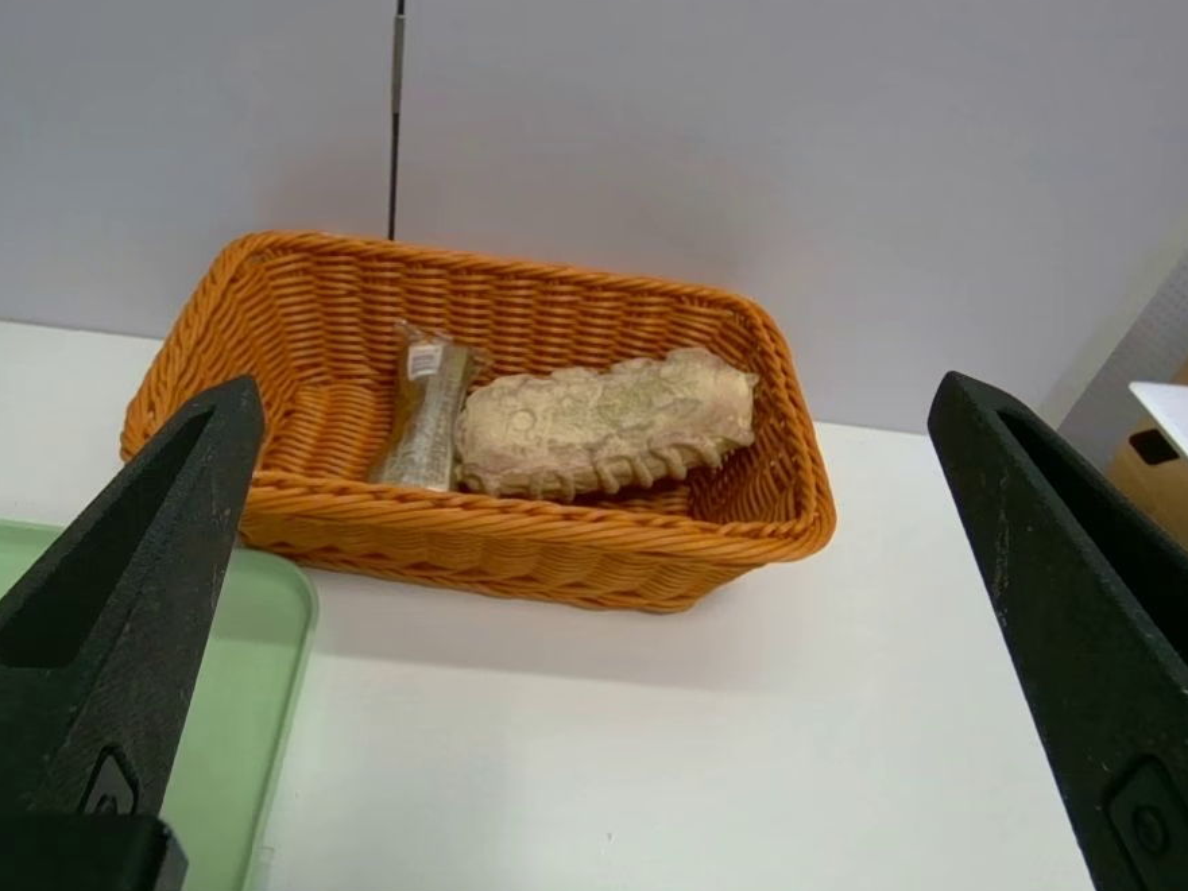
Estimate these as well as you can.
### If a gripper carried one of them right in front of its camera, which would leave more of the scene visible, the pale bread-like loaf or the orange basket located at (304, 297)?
the pale bread-like loaf

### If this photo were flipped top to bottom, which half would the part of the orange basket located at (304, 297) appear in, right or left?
left

